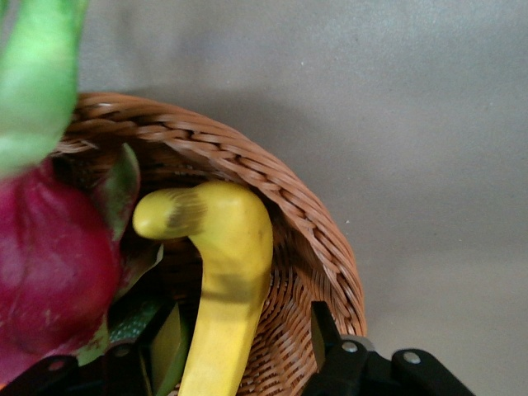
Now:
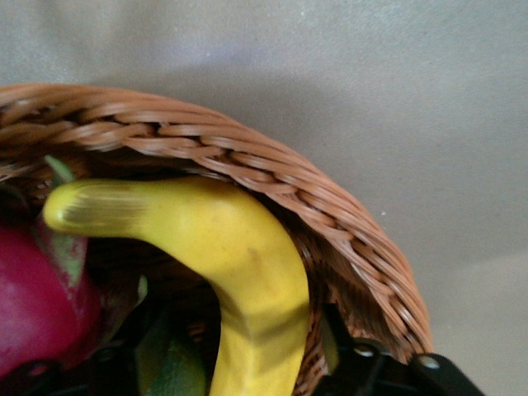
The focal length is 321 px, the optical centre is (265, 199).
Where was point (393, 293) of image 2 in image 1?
[340, 272]
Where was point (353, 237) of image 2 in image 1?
[315, 226]
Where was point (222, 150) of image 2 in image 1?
[233, 155]
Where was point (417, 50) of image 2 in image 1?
[383, 101]
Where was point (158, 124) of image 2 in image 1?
[192, 132]
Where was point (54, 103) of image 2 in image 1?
[125, 108]
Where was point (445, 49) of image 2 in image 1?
[403, 103]
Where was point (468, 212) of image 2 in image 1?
[413, 229]
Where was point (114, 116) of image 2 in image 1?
[163, 122]
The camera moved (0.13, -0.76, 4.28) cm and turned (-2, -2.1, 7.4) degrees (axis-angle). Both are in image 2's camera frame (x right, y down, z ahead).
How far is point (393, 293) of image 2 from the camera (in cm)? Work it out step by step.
Same point in image 1: (340, 272)
Lens distortion: small
Corrected for the turn = (340, 272) rotated by (2, 2.1, -7.4) degrees = (360, 250)
Parallax in y = 250 - 293 = -43 px
Pixels from centre = 250 - 199 = 51 px
Depth = (focal length · move down - pixels from centre · move ahead) / parallax = (321 · (-0.76) - 51 · 4.28) / (-43) = (-243.96 - 218.28) / (-43) = -462.24 / (-43) = 10.7 cm
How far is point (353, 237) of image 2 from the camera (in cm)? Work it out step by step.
Same point in image 1: (315, 226)
Lens distortion: small
Corrected for the turn = (315, 226) rotated by (2, 2.1, -7.4) degrees = (329, 207)
Parallax in y = 207 - 237 = -30 px
Pixels from centre = 207 - 199 = 8 px
Depth = (focal length · move down - pixels from centre · move ahead) / parallax = (321 · (-0.76) - 8 · 4.28) / (-30) = (-243.96 - 34.24) / (-30) = -278.2 / (-30) = 9.3 cm
